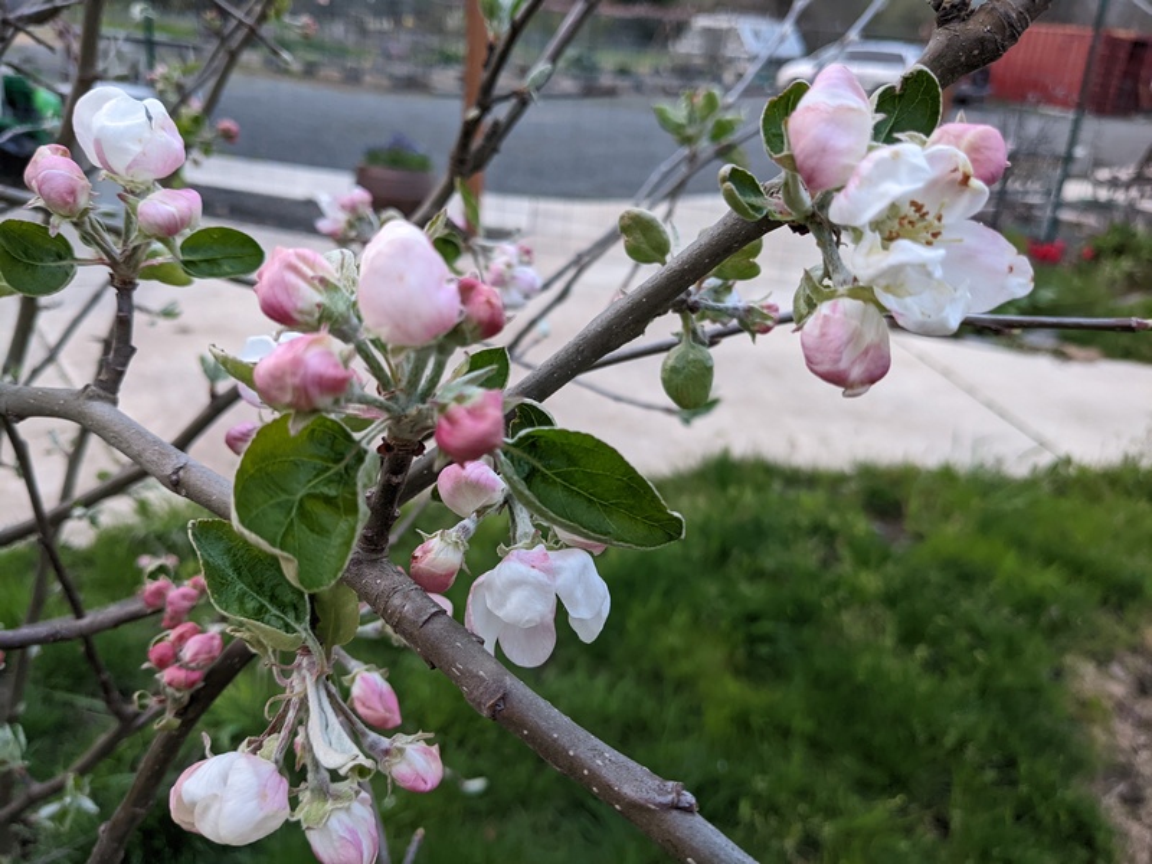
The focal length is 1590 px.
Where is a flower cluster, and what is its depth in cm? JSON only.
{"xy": [894, 229], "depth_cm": 36.7}
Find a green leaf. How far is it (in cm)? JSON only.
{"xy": [586, 488], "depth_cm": 37.1}
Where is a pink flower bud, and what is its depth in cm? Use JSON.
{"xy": [830, 128], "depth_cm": 35.6}
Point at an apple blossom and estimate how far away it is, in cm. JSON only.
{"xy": [926, 238], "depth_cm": 37.8}
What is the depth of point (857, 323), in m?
0.364
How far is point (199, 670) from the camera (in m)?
0.541
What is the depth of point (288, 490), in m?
0.348
